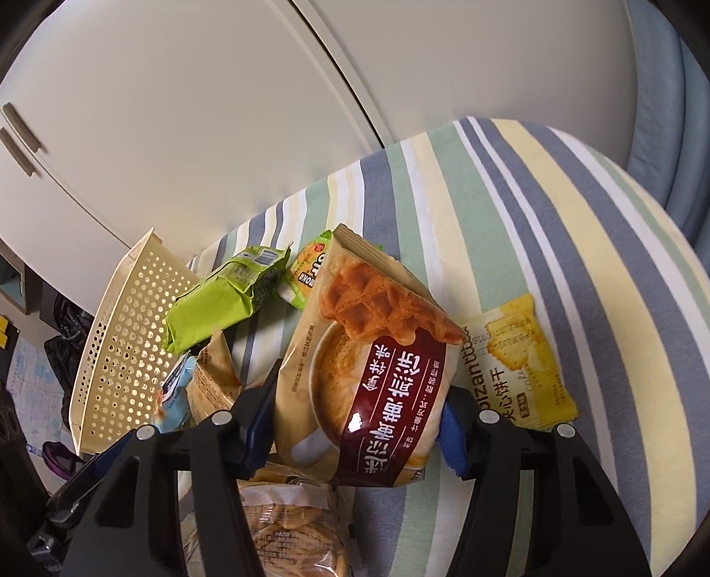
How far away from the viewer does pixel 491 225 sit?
0.561 feet

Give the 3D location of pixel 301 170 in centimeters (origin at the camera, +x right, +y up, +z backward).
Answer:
(-6.1, 13.6, -29.5)

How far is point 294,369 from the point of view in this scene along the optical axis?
8.3 centimetres

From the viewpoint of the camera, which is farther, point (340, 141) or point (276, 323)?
point (340, 141)

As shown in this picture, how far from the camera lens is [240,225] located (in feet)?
1.149

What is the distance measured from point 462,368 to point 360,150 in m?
0.245

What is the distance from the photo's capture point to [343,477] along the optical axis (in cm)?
7.7

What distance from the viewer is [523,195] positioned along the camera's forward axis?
0.556ft

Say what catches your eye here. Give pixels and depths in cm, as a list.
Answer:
- waffle packet [365,355]: 8.3 cm
- yellow biscuit packet [521,360]: 11.8 cm

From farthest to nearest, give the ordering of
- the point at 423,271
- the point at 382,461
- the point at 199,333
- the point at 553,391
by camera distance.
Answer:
1. the point at 199,333
2. the point at 423,271
3. the point at 553,391
4. the point at 382,461

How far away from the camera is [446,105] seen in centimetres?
22.6

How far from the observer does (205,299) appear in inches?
7.48

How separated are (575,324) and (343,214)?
0.688 feet

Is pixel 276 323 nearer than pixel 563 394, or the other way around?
pixel 563 394

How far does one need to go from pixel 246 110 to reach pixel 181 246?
25.1cm

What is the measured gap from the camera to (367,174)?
0.267 m

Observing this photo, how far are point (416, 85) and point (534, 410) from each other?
0.915 ft

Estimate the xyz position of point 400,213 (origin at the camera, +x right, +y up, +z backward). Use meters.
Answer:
(0.037, 0.061, -0.217)
